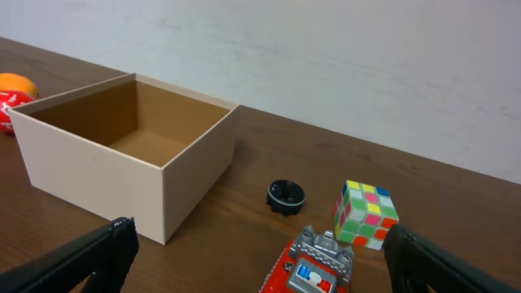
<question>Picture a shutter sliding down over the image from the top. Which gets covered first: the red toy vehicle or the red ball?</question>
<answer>the red ball</answer>
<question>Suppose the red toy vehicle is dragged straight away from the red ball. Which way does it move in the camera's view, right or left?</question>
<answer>right</answer>
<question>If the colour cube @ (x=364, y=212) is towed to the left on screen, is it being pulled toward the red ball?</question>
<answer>yes</answer>
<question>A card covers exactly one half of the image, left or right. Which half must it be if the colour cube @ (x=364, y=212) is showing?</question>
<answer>left</answer>
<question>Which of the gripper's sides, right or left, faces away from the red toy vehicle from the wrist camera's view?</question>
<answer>left</answer>
